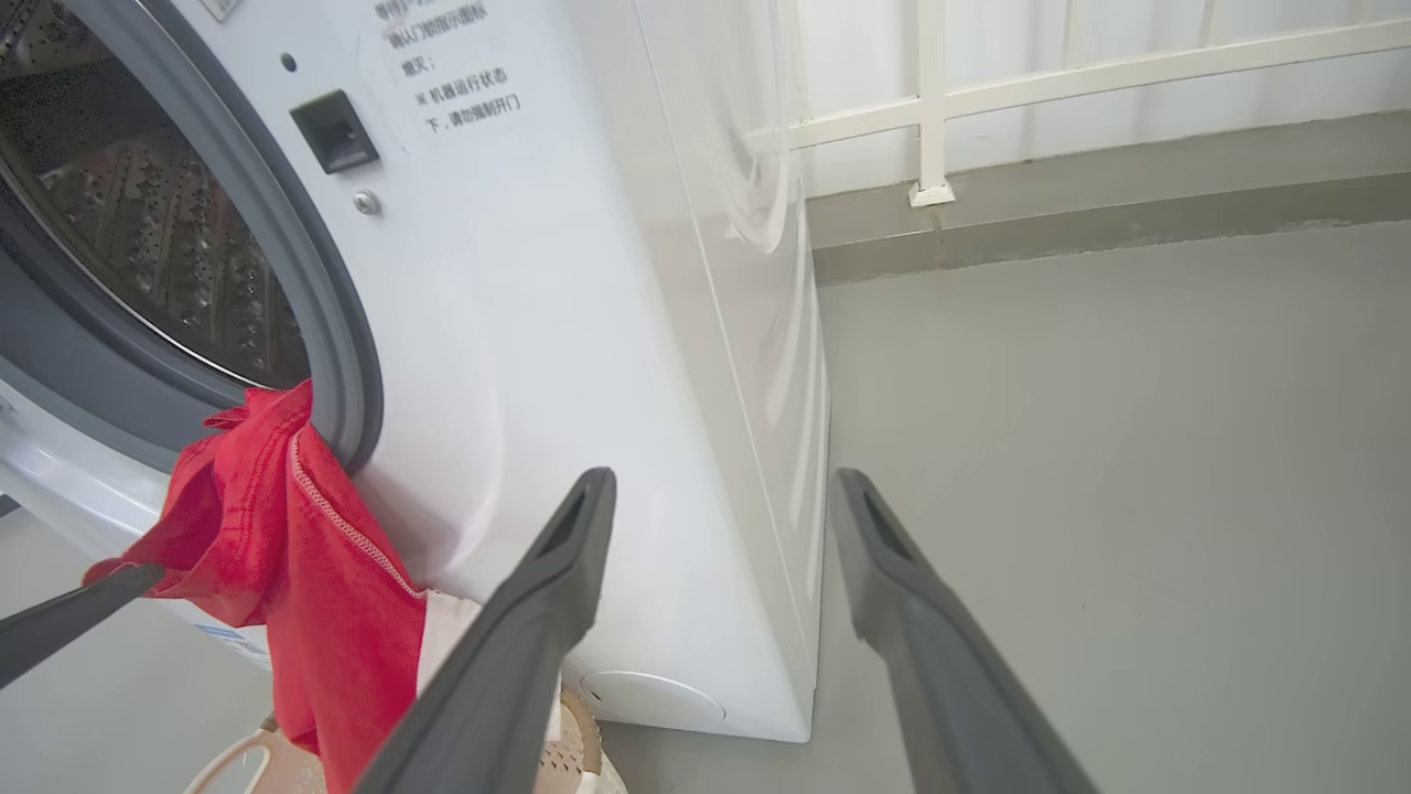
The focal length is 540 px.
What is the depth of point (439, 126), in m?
0.142
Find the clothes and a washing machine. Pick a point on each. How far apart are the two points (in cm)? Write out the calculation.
Clothes: at (310, 575), depth ≈ 29.4 cm
Washing machine: at (551, 277), depth ≈ 16.8 cm
Gap across the image ≈ 21.2 cm
Depth gap = 29.4 - 16.8 = 12.6 cm
Distance = √(gap across the image² + depth gap²) = √(21.2² + 12.6²) = 24.7 cm
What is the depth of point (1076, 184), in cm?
90.5
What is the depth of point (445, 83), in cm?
13.4
